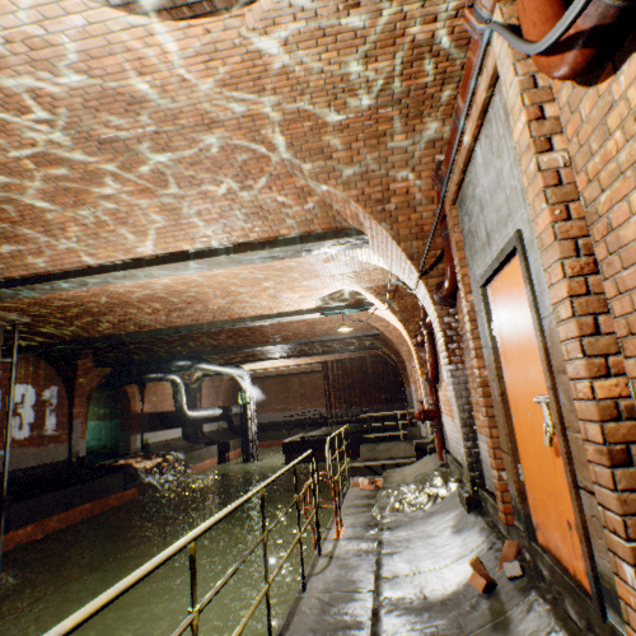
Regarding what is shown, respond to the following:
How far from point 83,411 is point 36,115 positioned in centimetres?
1694

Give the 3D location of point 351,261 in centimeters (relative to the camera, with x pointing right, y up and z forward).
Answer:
(72, 121, 858)

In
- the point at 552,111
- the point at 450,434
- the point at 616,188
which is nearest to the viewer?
the point at 616,188

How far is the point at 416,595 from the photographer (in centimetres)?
379

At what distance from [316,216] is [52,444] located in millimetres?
16097

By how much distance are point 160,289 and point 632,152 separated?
9101 millimetres

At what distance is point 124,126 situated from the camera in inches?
158

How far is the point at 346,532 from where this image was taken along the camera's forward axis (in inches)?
245

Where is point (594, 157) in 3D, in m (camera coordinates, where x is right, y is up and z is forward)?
(1.26, 0.74, 1.80)

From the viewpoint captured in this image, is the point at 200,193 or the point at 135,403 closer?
the point at 200,193

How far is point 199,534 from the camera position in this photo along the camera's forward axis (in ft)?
7.62

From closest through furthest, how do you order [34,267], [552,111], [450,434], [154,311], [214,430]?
[552,111] < [34,267] < [450,434] < [154,311] < [214,430]

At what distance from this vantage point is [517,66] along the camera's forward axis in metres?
2.16

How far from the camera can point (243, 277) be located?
9031 mm

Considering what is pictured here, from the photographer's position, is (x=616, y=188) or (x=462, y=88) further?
(x=462, y=88)

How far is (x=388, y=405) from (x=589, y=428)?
926 inches

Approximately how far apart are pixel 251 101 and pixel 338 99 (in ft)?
2.76

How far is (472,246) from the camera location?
388 centimetres

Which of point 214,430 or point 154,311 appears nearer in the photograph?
point 154,311

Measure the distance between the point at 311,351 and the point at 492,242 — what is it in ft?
58.9

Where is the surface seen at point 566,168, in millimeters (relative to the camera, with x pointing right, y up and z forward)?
(1265, 762, 2015)

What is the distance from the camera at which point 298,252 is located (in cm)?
647

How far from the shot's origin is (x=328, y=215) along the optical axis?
578cm
